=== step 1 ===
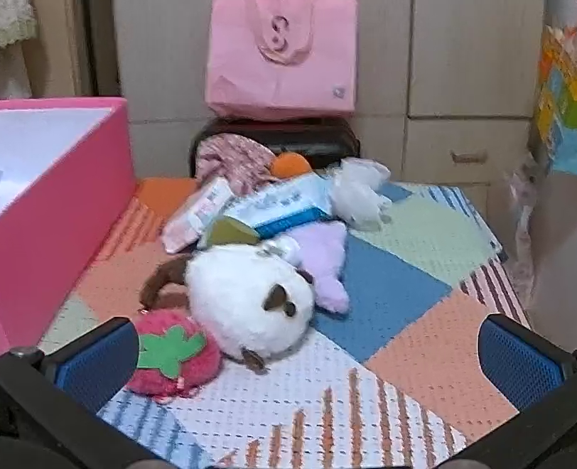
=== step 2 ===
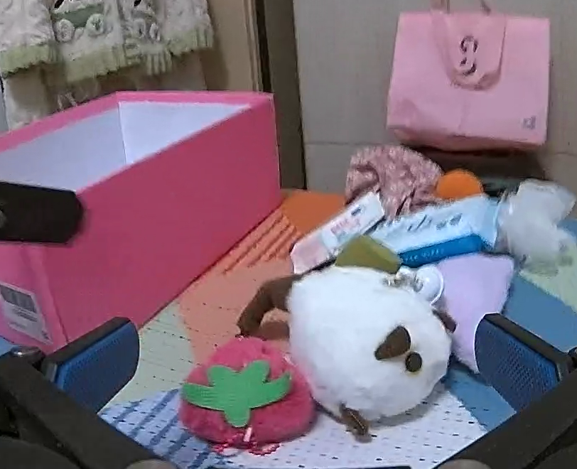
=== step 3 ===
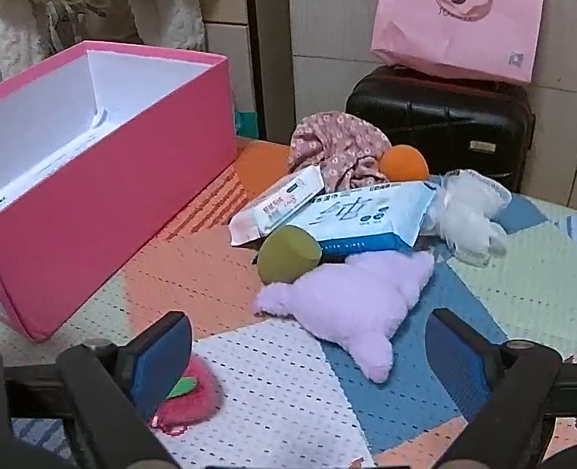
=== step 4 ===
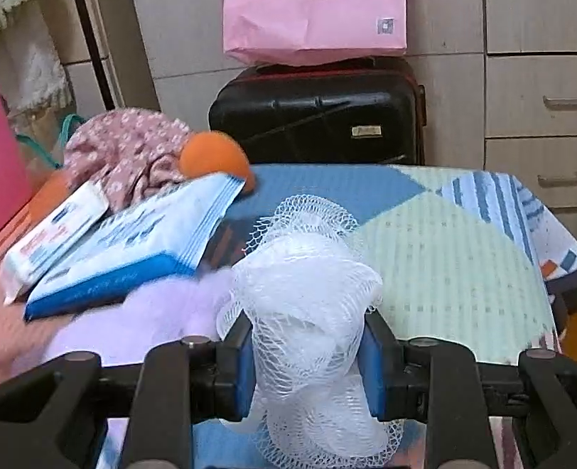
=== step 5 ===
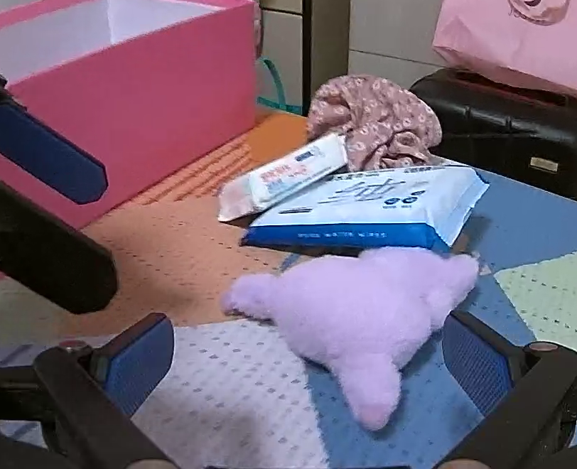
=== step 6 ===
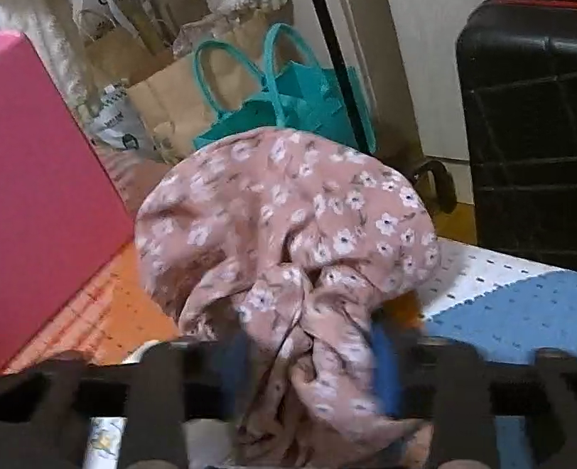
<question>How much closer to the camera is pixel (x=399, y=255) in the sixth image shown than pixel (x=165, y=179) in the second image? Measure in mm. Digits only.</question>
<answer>218</answer>
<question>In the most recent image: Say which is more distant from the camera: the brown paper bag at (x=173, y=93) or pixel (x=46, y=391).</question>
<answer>brown paper bag at (x=173, y=93)</answer>
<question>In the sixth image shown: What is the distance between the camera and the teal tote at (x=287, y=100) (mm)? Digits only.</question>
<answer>914</answer>
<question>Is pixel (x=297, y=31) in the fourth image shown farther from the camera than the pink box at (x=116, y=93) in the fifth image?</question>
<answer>yep</answer>
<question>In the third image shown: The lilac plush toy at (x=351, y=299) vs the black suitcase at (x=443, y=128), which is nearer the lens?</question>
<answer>lilac plush toy</answer>
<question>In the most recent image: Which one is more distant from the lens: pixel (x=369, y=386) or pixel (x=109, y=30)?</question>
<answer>pixel (x=109, y=30)</answer>
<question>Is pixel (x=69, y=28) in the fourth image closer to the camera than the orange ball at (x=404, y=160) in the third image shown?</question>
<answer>nope</answer>
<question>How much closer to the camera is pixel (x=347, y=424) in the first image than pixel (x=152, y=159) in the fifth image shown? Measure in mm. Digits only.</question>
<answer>55</answer>
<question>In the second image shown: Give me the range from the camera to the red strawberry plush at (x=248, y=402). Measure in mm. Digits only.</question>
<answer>242</answer>
